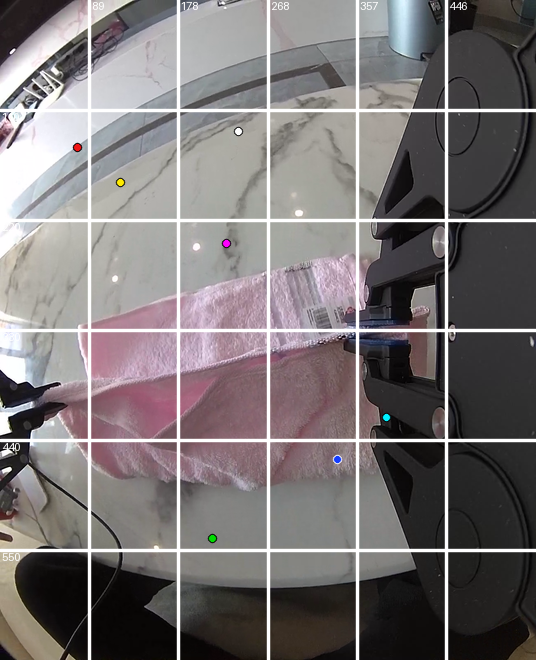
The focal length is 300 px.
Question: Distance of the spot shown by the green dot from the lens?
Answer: Close to 10.0 inches.

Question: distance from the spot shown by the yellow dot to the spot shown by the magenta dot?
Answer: That's roughly 9.3 inches.

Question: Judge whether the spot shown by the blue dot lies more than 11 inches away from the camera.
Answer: no

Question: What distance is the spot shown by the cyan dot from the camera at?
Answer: Roughly 3.2 inches.

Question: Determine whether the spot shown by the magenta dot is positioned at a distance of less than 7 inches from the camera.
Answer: no

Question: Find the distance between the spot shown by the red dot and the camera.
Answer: Around 46.5 inches.

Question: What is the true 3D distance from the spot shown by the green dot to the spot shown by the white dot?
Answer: It's about 19.5 inches.

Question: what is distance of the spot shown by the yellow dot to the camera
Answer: Estimated at 15.1 inches.

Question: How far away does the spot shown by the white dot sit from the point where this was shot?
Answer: 13.7 inches.

